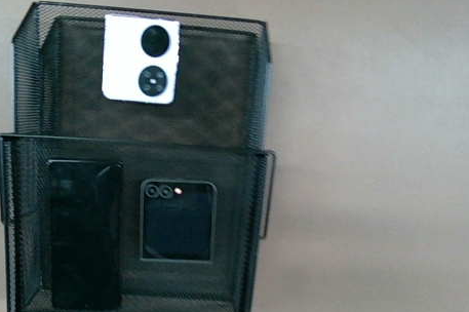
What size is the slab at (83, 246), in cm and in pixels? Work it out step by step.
Physical size ≈ 15.4 cm
Endpoints: (83, 309), (85, 160)
Size in the image = √((85 - 83)² + (309 - 160)²) = 149 px
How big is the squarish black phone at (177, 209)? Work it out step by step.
Physical size ≈ 7.6 cm
Endpoints: (177, 183), (177, 259)
Size in the image = 259 - 183 = 76 px
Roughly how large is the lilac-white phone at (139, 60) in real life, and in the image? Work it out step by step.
Physical size ≈ 8.5 cm
Endpoints: (136, 102), (143, 17)
Size in the image = √((143 - 136)² + (102 - 17)²) = 85 px
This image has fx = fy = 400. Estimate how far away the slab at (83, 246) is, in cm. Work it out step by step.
Depth = focal length · physical size / size in the image = 400 · 15.4 / 149 = 41.3 cm
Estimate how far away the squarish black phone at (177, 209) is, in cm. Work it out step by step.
Depth = focal length · physical size / size in the image = 400 · 7.6 / 76 = 40.0 cm
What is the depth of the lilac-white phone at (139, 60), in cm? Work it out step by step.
Depth = focal length · physical size / size in the image = 400 · 8.5 / 85 = 40.0 cm
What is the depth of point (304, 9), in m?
0.482
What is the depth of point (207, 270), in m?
0.540
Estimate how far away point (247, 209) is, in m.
0.415
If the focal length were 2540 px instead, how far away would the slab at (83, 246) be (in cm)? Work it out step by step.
Depth = focal length · physical size / size in the image = 2540 · 15.4 / 149 = 262.5 cm
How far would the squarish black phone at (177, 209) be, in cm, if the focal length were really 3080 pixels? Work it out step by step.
Depth = focal length · physical size / size in the image = 3080 · 7.6 / 76 = 308.0 cm
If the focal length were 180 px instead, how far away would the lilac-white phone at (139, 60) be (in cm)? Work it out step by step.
Depth = focal length · physical size / size in the image = 180 · 8.5 / 85 = 18.0 cm
